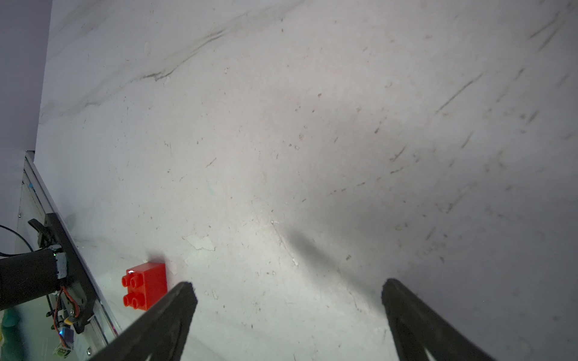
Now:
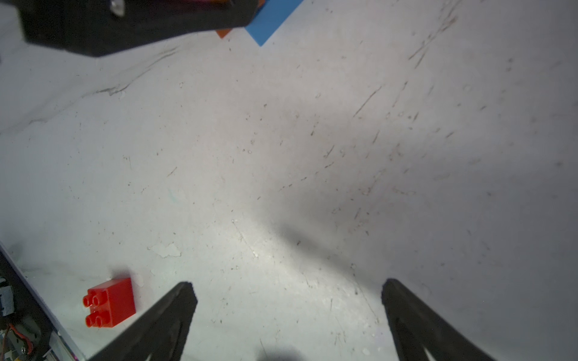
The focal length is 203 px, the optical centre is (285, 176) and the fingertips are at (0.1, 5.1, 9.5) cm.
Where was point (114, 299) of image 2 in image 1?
[149, 283]
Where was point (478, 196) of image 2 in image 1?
out of view
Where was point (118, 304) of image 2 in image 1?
[153, 289]
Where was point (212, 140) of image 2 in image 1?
[255, 132]
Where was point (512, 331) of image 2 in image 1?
out of view
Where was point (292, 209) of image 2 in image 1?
[344, 218]
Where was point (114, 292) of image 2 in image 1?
[149, 277]
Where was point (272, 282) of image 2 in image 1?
[312, 296]
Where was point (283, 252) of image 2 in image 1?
[328, 265]
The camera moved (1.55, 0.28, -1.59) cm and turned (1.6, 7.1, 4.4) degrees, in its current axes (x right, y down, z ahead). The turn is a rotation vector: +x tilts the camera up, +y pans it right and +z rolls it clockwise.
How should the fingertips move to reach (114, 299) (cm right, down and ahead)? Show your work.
Match in image 1: (149, 283)
Lens distortion: small
Without the rotation = (149, 283) rotated by (-1.6, -7.1, -4.4) degrees = (117, 314)
Disparity in y = 314 - 299 = 15 px
Pixels from centre = 314 - 176 = 138 px
Depth = (focal length * move down - pixels from centre * move ahead) / disparity = (203 * 0.28 - 138 * (-1.59)) / 15 = (56.84 - (-219.42)) / 15 = 276.26 / 15 = 18.4 cm
Right of the camera ≈ -15.5 cm
Down from the camera ≈ 10.4 cm
Offset = (right, down, depth) - fingertips = (-15.5, 10.4, 18.4) - (0.1, 5.1, 9.5) = (-15.6, 5.3, 8.9) cm
Would the fingertips close on that exact spot? no
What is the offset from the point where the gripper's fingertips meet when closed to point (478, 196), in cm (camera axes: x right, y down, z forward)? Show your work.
Match in image 1: out of view, so can't triangulate
Depth ≈ 9.7 cm
Right of the camera = (x - centre x) * depth / focal length = (478 - 285) * 9.7 / 203 = 9.2 cm
Down from the camera = (y - centre y) * depth / focal length = (196 - 176) * 9.7 / 203 = 1.0 cm
Offset = (right, down, depth) - fingertips = (9.2, 1.0, 9.7) - (0.1, 5.1, 9.5) = (9.1, -4.1, 0.2) cm
Would the fingertips close on that exact spot? no
